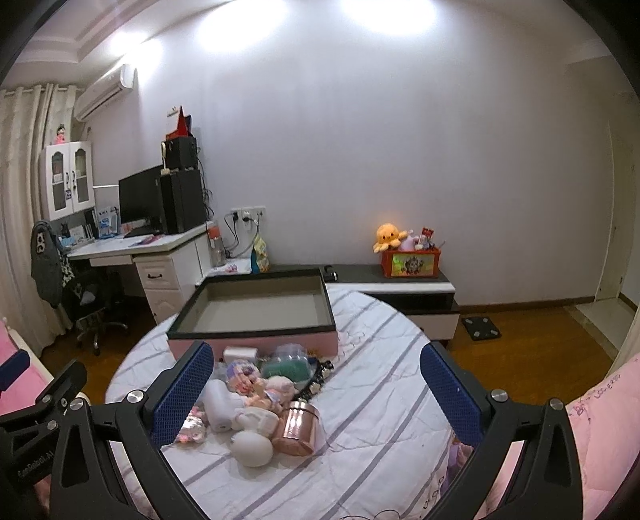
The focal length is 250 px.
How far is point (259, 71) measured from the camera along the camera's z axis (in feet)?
3.791

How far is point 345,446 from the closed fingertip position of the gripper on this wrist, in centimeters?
18.5

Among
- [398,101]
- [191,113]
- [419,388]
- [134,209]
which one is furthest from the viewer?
[134,209]

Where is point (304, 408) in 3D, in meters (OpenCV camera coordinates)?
(-0.012, 0.150, 0.247)

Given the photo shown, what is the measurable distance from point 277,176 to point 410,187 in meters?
0.820

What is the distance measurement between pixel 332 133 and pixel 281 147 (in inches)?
12.69

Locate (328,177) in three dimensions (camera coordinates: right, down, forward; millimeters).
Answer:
(78, -576, 1397)

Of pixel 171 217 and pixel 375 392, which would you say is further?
pixel 171 217

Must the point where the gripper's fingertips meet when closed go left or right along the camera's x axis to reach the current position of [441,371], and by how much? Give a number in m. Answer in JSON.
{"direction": "right", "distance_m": 0.050}

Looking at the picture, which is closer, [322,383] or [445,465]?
[445,465]

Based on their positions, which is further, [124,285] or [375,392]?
[124,285]

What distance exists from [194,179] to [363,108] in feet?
3.665

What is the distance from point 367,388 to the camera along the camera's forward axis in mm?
307

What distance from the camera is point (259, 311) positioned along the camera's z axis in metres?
0.508

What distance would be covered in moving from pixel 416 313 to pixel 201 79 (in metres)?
2.061

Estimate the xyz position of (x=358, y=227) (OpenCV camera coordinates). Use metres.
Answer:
(0.266, -0.292, 1.489)

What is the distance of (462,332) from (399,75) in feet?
5.661

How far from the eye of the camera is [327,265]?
153.0 centimetres

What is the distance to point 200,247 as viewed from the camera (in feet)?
4.558

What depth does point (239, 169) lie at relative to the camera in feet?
4.668

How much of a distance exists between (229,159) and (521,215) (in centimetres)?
207.9

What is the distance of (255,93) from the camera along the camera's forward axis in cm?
122.1

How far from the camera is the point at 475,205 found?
4.368 ft

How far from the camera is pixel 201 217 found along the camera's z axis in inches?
57.02

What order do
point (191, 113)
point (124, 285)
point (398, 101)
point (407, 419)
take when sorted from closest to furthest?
1. point (407, 419)
2. point (398, 101)
3. point (191, 113)
4. point (124, 285)

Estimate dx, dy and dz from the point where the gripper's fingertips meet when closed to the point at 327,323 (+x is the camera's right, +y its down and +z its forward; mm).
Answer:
(21, 53, 317)

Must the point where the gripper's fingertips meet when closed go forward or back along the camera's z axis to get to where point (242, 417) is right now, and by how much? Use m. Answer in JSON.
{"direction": "forward", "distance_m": 0.095}
